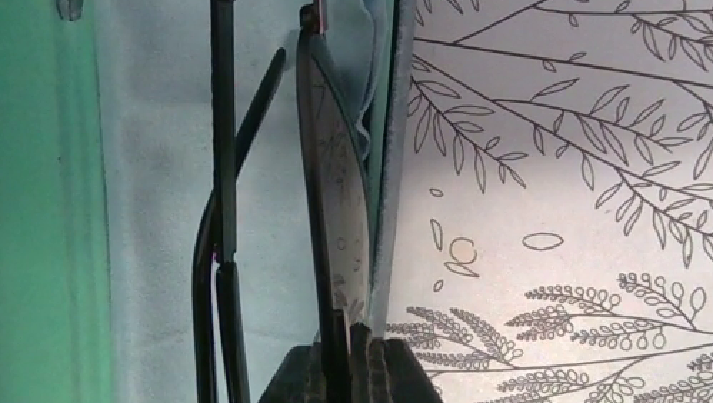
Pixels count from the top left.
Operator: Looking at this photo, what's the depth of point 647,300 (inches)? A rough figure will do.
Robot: 5
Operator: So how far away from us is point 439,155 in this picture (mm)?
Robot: 128
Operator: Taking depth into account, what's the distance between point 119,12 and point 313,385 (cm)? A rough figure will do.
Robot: 9
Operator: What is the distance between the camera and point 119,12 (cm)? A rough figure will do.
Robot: 12
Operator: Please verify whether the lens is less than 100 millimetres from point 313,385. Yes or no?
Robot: Yes
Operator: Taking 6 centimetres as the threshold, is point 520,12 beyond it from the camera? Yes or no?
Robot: Yes
